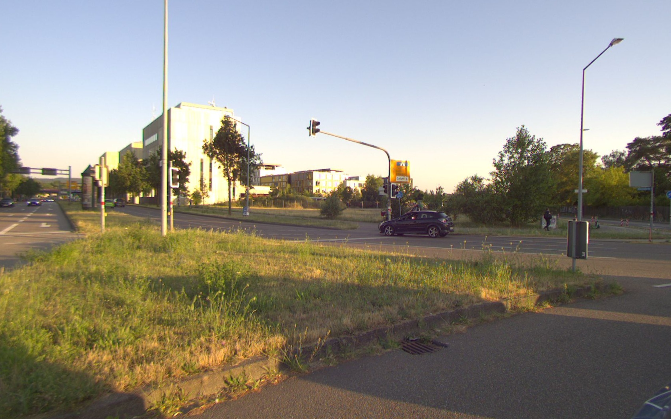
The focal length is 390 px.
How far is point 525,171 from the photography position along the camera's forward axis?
3120cm

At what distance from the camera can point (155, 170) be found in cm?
6815

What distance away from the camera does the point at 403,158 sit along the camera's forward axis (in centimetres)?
2659

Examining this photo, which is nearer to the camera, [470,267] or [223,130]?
[470,267]

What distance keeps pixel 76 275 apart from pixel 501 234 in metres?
20.8

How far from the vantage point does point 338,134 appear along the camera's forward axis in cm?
2321

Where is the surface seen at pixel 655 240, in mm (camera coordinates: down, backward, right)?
(1513, -19525, 16017)

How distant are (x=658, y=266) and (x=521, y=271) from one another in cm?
547

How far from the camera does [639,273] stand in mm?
9129

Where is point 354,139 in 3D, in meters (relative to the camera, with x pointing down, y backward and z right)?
(-4.12, -24.11, 1.19)

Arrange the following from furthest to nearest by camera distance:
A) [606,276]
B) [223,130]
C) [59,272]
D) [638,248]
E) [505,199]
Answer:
[223,130] → [505,199] → [638,248] → [606,276] → [59,272]

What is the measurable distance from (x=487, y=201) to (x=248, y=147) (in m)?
26.5

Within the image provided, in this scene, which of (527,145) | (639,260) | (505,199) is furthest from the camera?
(505,199)

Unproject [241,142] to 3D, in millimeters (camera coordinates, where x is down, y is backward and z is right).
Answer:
(-7127, -43515, -10360)

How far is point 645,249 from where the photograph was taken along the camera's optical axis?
15.2 meters

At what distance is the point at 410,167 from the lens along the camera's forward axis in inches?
1060

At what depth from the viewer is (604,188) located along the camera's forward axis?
2589 inches

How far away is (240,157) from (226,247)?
37124 mm

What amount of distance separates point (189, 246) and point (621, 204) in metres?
72.8

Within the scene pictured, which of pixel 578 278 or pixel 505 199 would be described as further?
pixel 505 199

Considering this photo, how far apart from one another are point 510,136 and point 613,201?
45.9m

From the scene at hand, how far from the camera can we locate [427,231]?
2111 centimetres
